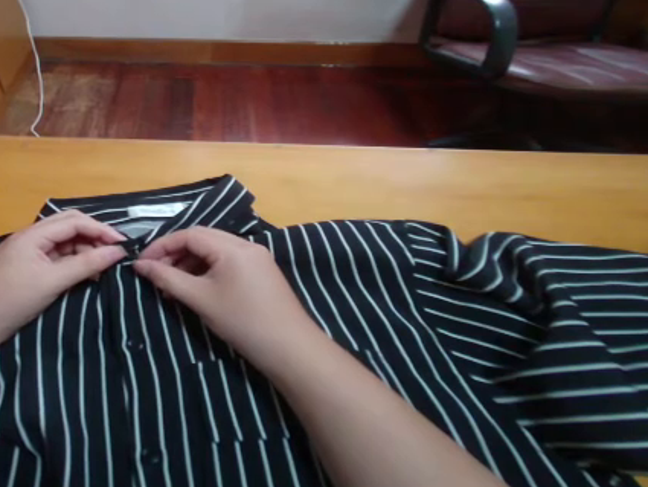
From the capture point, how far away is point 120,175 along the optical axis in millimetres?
437

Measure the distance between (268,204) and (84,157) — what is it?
0.196 meters

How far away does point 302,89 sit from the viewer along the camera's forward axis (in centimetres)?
168.7

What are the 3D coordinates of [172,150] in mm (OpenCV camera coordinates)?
(-148, -120, 479)

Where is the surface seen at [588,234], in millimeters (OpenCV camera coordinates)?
(212, -22, 530)

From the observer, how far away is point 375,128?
1.619m

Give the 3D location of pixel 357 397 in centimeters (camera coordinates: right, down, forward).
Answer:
(1.1, 10.6, 32.9)

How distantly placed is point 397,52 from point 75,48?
1226mm

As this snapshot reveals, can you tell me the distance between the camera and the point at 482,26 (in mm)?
1445

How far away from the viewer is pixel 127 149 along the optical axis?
1.530 ft

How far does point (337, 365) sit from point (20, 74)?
152.9cm

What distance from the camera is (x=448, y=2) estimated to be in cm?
138.4

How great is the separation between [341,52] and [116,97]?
86.9 cm

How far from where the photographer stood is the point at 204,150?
490mm

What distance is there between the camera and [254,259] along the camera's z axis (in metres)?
0.346

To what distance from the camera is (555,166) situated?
57.9cm

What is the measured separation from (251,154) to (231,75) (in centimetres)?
131.7

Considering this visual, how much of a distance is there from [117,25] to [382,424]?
5.507 feet
